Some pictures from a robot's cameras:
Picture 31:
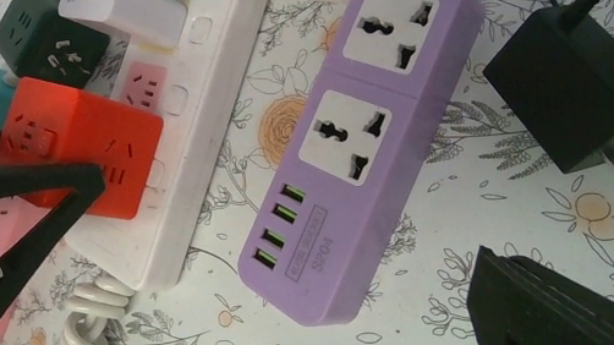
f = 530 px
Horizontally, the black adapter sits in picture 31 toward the right.
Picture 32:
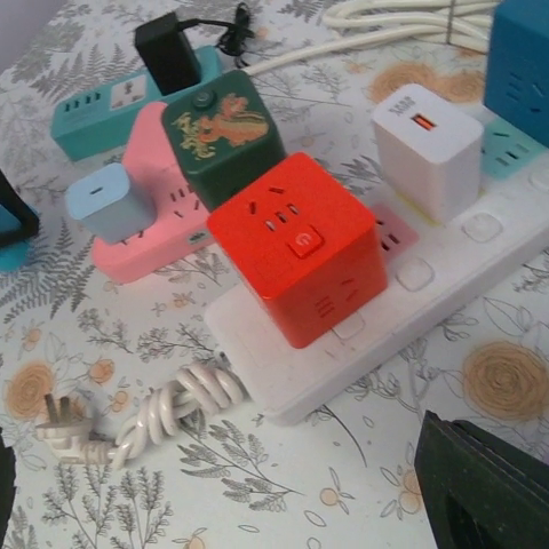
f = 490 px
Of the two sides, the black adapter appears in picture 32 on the left.
